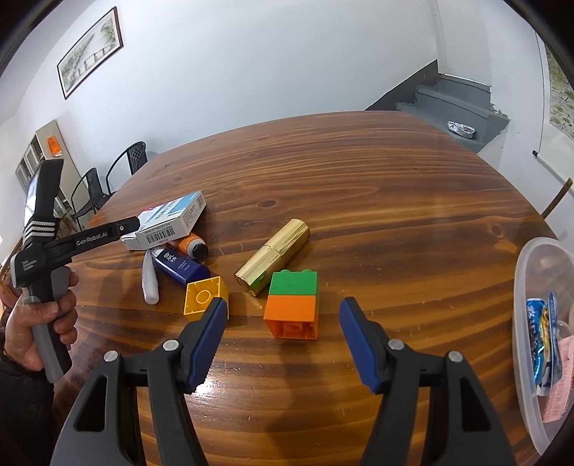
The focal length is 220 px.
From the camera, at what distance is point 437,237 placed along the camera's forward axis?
184 mm

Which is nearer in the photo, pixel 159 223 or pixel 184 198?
pixel 159 223

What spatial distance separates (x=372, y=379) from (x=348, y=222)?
0.18 metres

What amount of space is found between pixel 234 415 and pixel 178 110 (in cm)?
221.2

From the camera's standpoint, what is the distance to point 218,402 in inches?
4.75

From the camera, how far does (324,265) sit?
19.2cm

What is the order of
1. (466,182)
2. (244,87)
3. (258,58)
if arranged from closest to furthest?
(466,182)
(258,58)
(244,87)

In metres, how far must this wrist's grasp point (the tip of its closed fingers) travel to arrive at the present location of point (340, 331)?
0.05

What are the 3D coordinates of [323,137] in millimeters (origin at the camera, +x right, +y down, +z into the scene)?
(90, -238, 439)

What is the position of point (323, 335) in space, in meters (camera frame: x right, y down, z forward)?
(0.029, 0.064, 0.146)

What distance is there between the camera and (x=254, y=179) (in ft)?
1.12

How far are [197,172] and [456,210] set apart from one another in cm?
47.4

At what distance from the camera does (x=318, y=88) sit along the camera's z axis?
144.4 cm

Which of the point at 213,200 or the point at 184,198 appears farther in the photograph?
the point at 213,200

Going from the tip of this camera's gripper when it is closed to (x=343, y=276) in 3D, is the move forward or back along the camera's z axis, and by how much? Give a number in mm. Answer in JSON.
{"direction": "forward", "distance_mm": 50}

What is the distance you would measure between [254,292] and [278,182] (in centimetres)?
19.4

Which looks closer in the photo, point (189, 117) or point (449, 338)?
point (449, 338)

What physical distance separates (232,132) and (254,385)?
0.72 meters

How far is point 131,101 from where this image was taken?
1450 mm

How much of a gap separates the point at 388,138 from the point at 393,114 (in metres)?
0.28

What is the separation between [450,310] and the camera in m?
0.13

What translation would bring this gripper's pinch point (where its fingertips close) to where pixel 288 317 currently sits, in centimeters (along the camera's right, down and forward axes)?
(0.3, 0.7, 0.0)

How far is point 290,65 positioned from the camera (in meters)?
1.32

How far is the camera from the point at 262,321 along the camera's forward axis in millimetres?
164

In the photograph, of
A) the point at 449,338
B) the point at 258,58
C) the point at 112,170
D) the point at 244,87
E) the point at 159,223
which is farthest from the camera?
the point at 112,170

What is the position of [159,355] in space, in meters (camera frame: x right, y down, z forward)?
(-0.046, 0.042, 0.066)

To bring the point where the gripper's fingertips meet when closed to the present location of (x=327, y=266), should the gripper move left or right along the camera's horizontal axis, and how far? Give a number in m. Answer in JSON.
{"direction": "right", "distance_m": 0.038}
